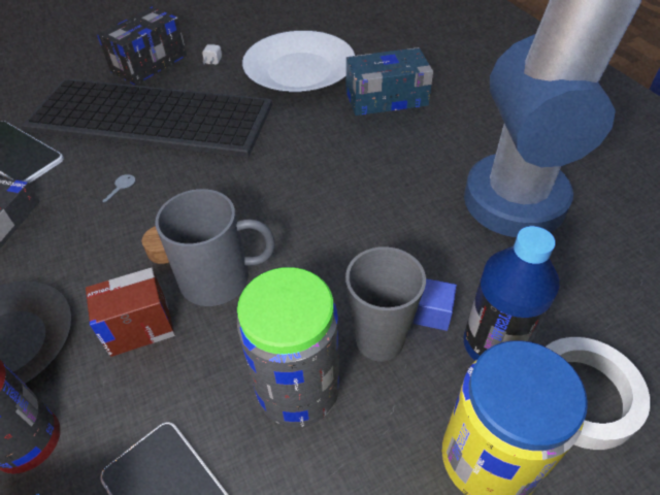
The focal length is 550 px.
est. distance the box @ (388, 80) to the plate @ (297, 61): 20.9 cm.
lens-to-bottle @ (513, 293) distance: 47.0 cm.
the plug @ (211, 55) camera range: 93.4 cm.
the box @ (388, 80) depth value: 80.6 cm.
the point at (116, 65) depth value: 90.9 cm.
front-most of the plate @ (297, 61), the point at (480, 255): The point at (480, 255).
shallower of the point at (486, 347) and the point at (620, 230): The point at (486, 347).
